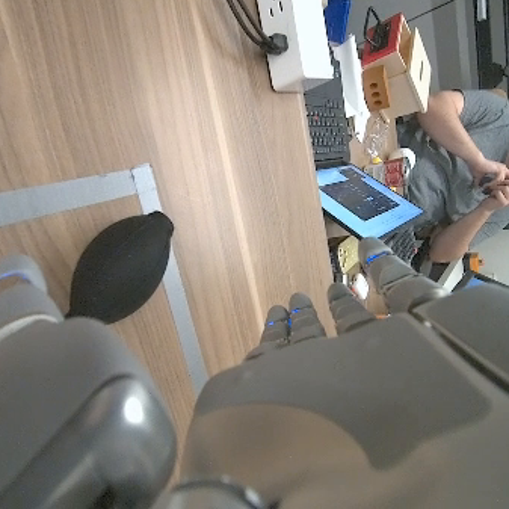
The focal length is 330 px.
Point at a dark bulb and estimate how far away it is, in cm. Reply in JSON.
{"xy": [120, 265], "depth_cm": 21.3}
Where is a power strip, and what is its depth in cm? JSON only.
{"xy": [293, 20], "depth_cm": 35.8}
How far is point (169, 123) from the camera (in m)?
0.297
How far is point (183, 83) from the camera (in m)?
0.308
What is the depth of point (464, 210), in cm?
126.9
